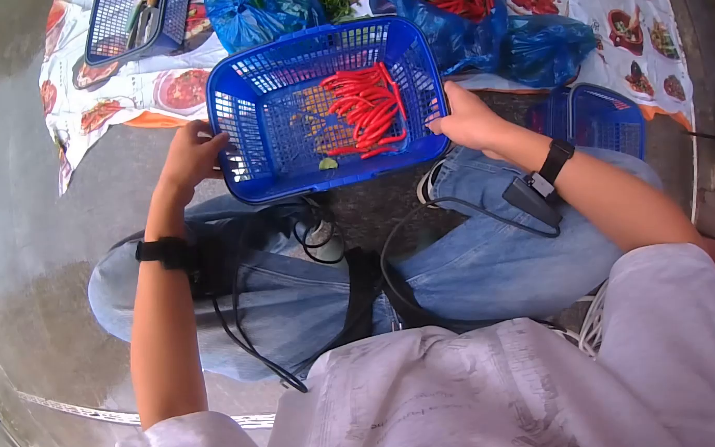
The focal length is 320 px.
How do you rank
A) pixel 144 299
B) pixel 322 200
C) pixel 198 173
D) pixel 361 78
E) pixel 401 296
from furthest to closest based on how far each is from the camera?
pixel 322 200 → pixel 361 78 → pixel 401 296 → pixel 198 173 → pixel 144 299

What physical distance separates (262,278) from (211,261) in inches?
2.71

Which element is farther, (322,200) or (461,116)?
(322,200)

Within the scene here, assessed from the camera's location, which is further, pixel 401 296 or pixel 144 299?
pixel 401 296

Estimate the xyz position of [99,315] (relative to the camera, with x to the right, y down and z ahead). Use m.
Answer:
(-0.326, 0.106, 0.293)

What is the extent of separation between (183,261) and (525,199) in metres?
0.375

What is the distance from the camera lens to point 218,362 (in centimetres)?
36.1

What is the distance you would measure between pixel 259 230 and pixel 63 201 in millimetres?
761

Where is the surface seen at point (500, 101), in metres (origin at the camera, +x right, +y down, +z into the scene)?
(0.358, -0.314, 0.708)

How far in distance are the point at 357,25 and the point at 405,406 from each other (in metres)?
0.469

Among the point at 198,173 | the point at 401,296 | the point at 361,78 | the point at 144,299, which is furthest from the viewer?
the point at 361,78

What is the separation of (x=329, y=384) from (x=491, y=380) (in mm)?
151

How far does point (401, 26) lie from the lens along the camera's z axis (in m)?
0.408

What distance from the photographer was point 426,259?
455 millimetres

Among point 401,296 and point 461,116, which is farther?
point 401,296

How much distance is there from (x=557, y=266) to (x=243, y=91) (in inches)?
21.63

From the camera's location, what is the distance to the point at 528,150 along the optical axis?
1.000 feet

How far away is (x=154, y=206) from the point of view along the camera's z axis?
30.2cm

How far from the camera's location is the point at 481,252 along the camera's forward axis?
393mm

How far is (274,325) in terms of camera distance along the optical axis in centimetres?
37.8

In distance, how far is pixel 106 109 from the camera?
2.070ft

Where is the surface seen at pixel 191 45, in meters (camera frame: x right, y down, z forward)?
(-0.409, -0.458, 0.634)

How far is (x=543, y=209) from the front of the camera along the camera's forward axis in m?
0.300
